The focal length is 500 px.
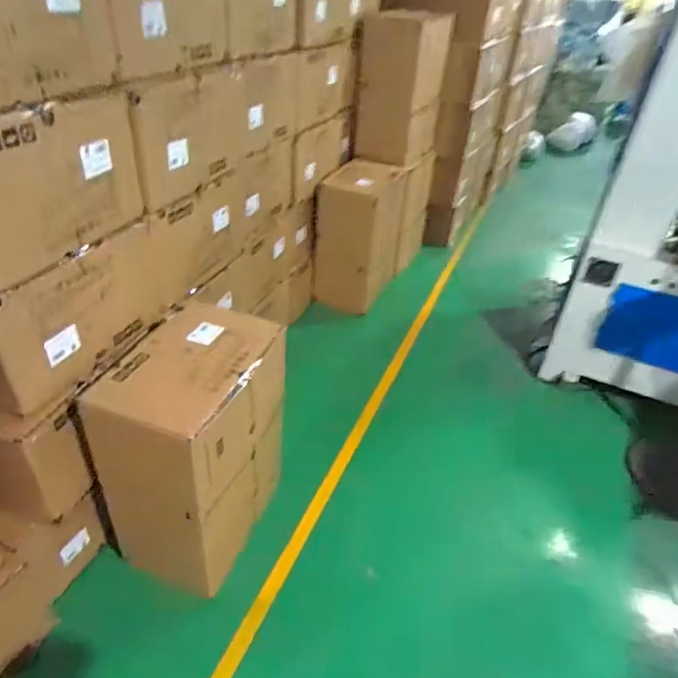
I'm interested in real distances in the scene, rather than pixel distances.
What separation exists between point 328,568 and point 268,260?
1.31m

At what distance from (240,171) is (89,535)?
4.318 feet

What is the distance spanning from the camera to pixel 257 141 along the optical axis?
6.239ft

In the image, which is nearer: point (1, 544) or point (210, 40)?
point (1, 544)

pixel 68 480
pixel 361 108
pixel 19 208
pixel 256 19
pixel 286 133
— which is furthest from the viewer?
pixel 361 108

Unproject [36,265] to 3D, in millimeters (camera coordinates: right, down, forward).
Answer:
(-660, -161, 1090)

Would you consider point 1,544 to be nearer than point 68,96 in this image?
No

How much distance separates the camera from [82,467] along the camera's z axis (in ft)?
4.54

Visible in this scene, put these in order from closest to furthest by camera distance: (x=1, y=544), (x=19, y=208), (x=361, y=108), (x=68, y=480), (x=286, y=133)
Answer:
(x=19, y=208) < (x=1, y=544) < (x=68, y=480) < (x=286, y=133) < (x=361, y=108)

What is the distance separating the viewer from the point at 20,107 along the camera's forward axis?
965mm

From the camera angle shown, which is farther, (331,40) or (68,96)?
(331,40)

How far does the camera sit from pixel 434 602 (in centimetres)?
154.6

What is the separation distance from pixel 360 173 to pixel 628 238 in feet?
4.35

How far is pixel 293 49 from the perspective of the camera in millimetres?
1966

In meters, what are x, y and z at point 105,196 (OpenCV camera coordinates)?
(-0.583, -0.355, 1.248)

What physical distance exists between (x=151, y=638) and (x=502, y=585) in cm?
109.1

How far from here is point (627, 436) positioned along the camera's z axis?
7.338 feet

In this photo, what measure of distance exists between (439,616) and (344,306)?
1.75 metres

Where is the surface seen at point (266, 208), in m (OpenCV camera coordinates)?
(-0.309, -0.555, 2.132)

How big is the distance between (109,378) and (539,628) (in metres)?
1.45

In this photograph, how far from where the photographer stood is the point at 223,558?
1.49 metres

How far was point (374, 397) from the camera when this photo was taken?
2270 millimetres

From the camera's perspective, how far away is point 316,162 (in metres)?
2.43
